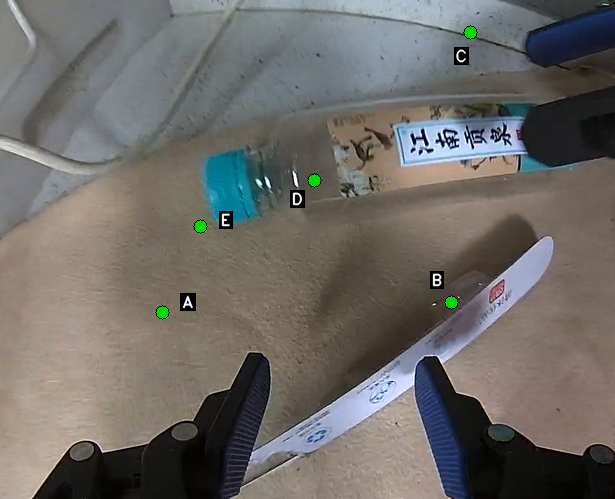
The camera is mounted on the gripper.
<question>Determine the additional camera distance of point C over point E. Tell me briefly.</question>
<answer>Around 0.080 metres, I think.</answer>
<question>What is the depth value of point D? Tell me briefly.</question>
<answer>I'd estimate 0.136 metres.</answer>
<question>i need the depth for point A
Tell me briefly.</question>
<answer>The camera is 0.158 metres from point A.</answer>
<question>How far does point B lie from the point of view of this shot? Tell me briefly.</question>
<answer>I'd say 0.152 metres.</answer>
